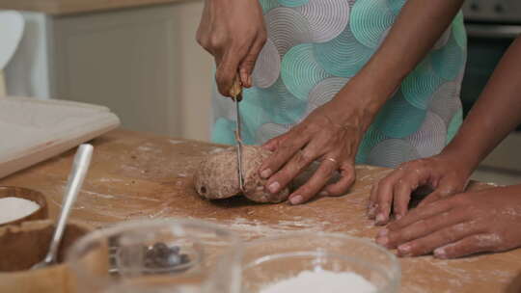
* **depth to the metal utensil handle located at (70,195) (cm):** 104.0
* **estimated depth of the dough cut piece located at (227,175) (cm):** 137.5
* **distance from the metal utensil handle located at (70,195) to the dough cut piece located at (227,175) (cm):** 37.0
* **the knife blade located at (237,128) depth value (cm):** 142.7
